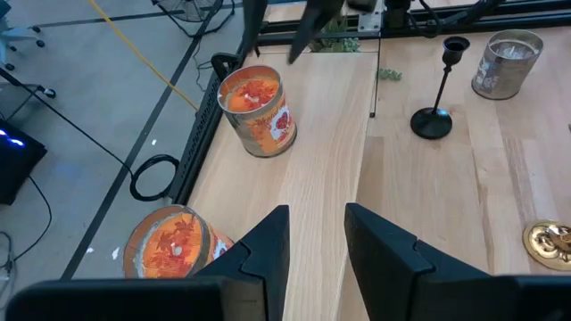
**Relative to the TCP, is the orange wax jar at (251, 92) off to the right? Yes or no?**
no

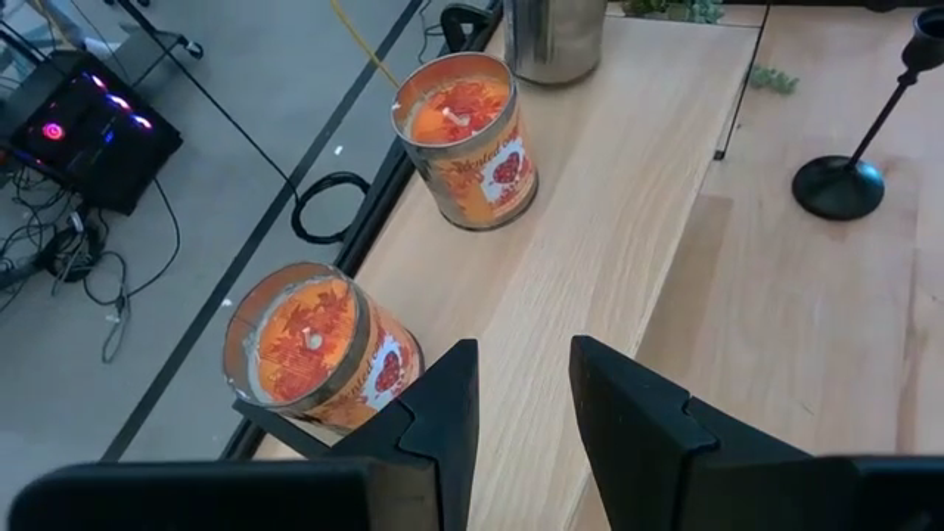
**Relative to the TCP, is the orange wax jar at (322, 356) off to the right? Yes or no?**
no

